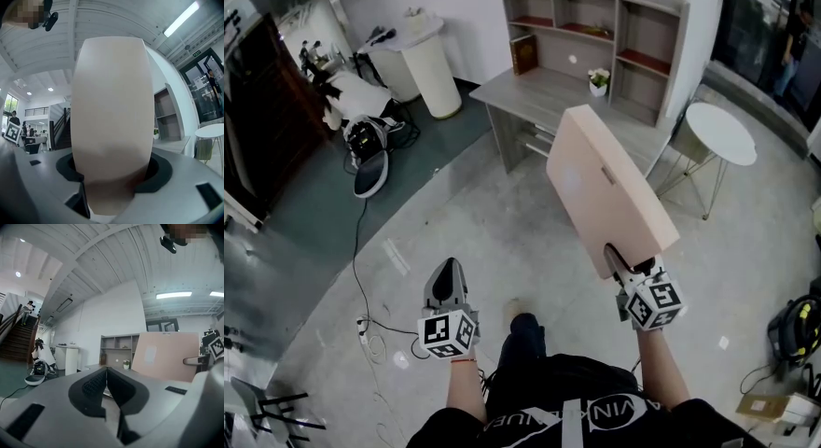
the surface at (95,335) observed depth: 5.3 ft
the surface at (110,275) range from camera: 4.5 ft
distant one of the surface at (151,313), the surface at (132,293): the surface at (151,313)
